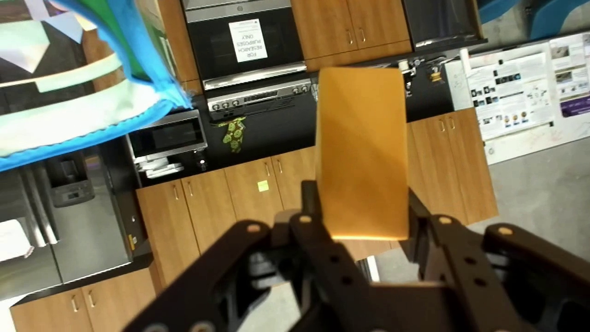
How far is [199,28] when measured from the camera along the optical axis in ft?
7.698

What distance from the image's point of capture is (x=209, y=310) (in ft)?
0.274

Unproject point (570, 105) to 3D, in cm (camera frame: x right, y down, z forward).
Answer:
(272.9, -60.0, 336.0)

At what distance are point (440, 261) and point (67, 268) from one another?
8.542ft

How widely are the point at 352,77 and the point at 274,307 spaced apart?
3.084 meters

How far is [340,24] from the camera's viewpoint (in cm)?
248.8

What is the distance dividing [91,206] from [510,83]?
3.666m

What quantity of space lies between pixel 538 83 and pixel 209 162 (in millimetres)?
3193

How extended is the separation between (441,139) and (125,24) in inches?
117.60

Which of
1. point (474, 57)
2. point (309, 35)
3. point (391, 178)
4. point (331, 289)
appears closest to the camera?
point (331, 289)

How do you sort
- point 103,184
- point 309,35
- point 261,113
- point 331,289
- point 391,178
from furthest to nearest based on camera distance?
point 261,113
point 309,35
point 103,184
point 391,178
point 331,289

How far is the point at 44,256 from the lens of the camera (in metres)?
2.117

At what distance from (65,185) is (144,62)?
93.17 inches

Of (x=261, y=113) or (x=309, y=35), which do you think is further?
(x=261, y=113)

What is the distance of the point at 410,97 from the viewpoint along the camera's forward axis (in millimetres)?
2900

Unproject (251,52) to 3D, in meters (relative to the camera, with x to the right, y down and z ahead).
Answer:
(-0.311, -0.804, 2.393)

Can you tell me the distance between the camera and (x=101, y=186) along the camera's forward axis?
7.039 ft

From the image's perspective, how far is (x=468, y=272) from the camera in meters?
0.091

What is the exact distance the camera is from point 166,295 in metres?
0.087

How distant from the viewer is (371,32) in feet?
8.290

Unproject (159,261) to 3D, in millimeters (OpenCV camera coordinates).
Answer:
(-1002, 705, 2498)

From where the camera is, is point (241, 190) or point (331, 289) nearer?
point (331, 289)
